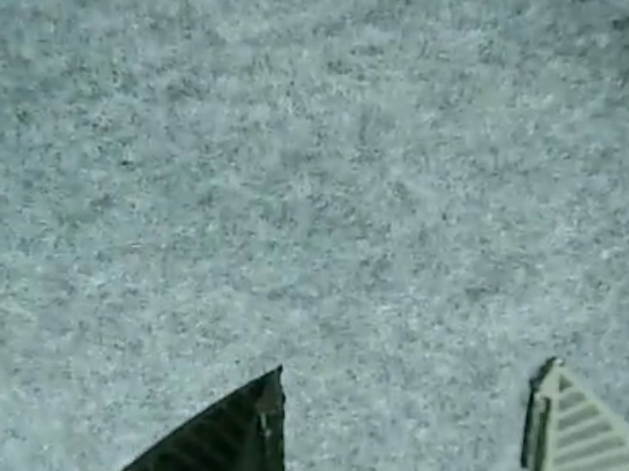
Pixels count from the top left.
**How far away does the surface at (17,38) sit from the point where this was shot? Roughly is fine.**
16cm

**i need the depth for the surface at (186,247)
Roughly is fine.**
16cm

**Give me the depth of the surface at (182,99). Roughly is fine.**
16cm

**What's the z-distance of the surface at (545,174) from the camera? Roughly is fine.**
16cm

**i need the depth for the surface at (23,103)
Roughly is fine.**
16cm

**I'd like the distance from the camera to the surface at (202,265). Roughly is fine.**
17cm

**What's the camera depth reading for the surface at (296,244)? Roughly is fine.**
16cm

